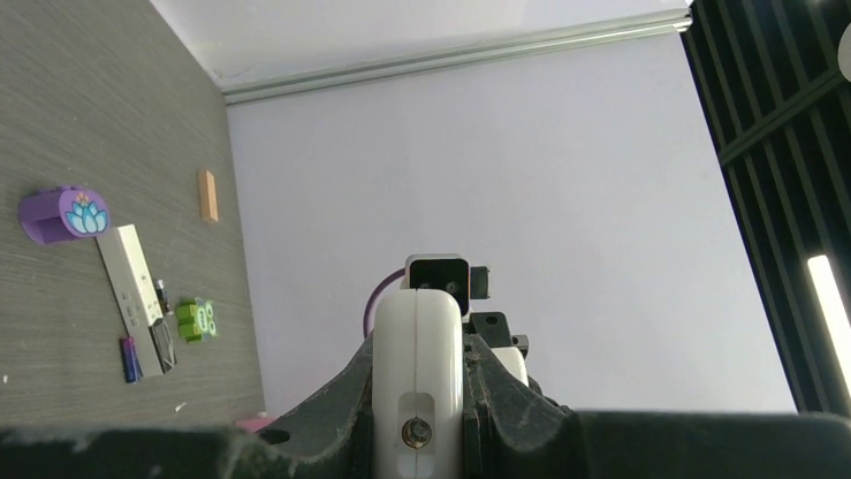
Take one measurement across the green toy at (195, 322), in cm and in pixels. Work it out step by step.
True size ≈ 5.1 cm
Edge pixels: (192, 300), (199, 340)
Apparent size = √((199 - 192)² + (340 - 300)²) = 41 px
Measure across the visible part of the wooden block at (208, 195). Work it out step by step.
True size ≈ 8.0 cm
Edge pixels: (206, 169), (210, 221)
Apparent size = √((210 - 206)² + (221 - 169)²) = 52 px
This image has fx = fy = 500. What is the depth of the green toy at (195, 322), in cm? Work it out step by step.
Distance from the camera = focal length × true size / apparent size = 500 × 5.1 / 41 = 62.2 cm
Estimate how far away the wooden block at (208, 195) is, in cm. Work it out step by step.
Distance from the camera = focal length × true size / apparent size = 500 × 8.0 / 52 = 76.9 cm
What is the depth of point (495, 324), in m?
0.30
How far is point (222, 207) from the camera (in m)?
0.82
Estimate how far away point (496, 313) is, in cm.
31.2
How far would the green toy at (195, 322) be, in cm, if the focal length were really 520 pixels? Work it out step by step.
Distance from the camera = focal length × true size / apparent size = 520 × 5.1 / 41 = 64.7 cm
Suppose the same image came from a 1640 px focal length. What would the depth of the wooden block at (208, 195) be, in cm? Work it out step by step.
Distance from the camera = focal length × true size / apparent size = 1640 × 8.0 / 52 = 252.3 cm
